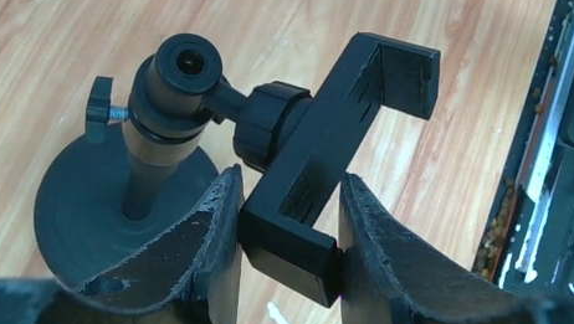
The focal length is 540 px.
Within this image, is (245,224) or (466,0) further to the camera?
(466,0)

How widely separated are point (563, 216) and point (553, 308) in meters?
0.41

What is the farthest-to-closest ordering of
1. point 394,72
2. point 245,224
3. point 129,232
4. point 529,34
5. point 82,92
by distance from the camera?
point 529,34 → point 82,92 → point 129,232 → point 394,72 → point 245,224

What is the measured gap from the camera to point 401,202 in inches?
15.04

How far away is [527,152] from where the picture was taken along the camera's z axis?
0.41 meters

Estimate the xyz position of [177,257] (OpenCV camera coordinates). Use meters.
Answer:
(-0.018, 0.015, 0.088)

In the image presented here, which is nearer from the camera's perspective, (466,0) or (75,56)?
(75,56)

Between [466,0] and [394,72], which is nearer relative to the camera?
[394,72]

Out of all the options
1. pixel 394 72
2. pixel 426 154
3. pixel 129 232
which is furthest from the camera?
pixel 426 154

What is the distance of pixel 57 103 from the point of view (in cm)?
35.1

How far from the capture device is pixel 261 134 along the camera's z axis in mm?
142

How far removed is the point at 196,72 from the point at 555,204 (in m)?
0.34

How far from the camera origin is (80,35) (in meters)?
0.36

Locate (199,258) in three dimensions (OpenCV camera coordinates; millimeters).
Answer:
(-14, 15, 88)

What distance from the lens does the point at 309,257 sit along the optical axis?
117mm

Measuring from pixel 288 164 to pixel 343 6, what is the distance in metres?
0.29

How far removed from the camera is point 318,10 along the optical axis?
0.39m

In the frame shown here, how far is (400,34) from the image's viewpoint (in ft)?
1.31

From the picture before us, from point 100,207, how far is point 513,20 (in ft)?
1.11

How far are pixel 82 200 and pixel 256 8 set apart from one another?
6.94 inches

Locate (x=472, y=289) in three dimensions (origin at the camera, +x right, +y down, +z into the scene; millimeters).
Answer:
(25, 17, 74)

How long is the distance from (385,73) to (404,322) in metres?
0.10

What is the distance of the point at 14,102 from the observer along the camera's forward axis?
347mm
